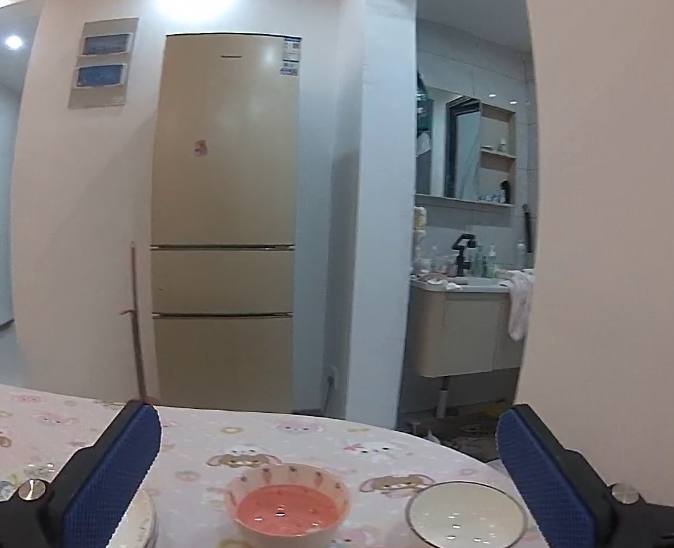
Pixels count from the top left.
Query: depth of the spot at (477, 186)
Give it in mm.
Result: 2158 mm
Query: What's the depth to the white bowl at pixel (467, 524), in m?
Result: 0.331 m
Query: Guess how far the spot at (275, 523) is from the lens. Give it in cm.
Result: 36.0 cm
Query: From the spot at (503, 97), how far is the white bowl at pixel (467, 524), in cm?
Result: 243.7 cm
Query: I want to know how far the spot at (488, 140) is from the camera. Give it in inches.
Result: 84.9 in
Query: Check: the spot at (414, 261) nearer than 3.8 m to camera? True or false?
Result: True
